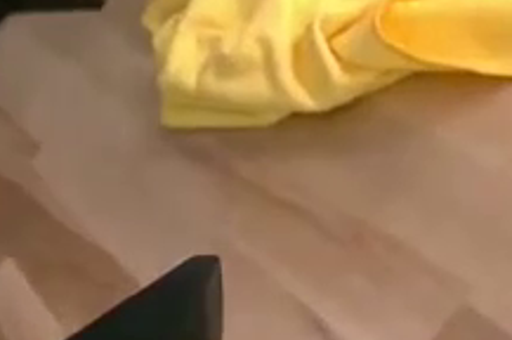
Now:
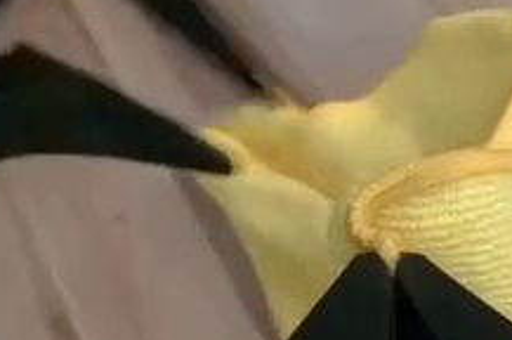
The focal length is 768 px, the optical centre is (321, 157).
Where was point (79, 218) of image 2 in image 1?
out of view
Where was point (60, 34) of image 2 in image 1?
out of view
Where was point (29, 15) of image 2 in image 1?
out of view
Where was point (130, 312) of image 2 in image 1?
out of view
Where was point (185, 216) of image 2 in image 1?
out of view
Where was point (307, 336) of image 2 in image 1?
on the gripper
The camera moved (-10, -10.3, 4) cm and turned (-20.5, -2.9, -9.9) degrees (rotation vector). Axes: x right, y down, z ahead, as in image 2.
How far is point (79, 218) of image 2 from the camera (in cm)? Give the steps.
Same point in image 1: out of view, so can't triangulate
Estimated depth ≈ 41.1 cm
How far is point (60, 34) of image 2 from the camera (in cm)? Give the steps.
Same point in image 1: out of view, so can't triangulate
Estimated depth ≈ 46.5 cm
